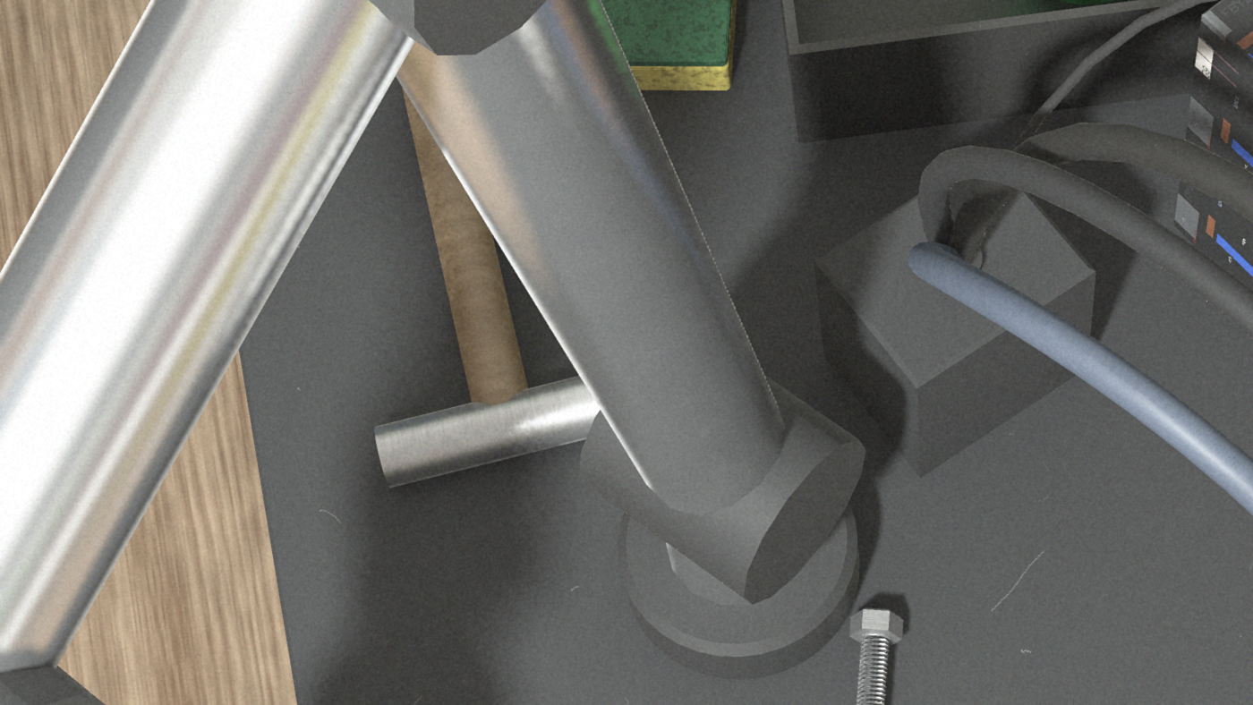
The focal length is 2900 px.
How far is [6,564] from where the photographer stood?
67.7 cm

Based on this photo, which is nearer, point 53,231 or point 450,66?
point 53,231

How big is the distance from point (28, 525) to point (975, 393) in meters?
0.582

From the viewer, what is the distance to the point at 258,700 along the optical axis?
214.6cm

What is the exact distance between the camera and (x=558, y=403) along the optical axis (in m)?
1.229

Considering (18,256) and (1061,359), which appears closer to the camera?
(18,256)

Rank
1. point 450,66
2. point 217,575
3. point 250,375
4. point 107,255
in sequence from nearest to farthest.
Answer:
1. point 107,255
2. point 450,66
3. point 250,375
4. point 217,575

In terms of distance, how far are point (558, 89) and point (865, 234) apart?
1.444ft

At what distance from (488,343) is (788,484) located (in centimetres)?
22.0

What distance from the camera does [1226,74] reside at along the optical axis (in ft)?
3.699

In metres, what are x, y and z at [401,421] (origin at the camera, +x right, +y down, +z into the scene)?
(-0.096, 0.030, 1.238)

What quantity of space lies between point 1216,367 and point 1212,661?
0.436 feet

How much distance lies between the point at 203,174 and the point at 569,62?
0.125 meters

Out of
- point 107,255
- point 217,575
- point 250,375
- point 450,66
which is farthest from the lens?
point 217,575

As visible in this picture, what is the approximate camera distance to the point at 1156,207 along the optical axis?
4.166 ft

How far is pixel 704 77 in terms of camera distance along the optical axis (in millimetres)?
1308

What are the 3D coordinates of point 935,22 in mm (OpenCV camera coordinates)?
(141, -150, 1320)

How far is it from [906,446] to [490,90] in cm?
51.2

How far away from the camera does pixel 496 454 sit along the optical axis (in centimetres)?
123.3

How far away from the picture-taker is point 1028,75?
4.159ft

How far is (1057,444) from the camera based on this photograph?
1225 mm

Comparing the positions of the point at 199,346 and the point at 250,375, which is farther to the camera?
the point at 250,375

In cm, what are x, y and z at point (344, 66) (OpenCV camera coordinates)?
(-6.4, -6.5, 65.8)
